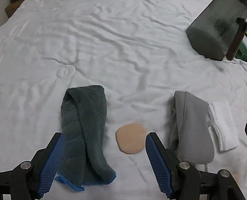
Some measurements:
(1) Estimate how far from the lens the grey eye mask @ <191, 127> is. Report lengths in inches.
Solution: It's roughly 7.6 in from the lens.
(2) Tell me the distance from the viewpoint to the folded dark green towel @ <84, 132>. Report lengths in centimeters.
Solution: Roughly 19.4 cm.
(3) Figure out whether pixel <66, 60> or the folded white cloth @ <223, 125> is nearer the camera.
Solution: The folded white cloth @ <223, 125>, it seems.
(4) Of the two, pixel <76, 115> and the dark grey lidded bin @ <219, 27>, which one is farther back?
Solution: I'd go with the dark grey lidded bin @ <219, 27>.
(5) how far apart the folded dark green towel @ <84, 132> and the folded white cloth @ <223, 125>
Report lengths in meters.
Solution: 0.240 m or so.
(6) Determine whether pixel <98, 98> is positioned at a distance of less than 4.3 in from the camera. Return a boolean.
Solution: false
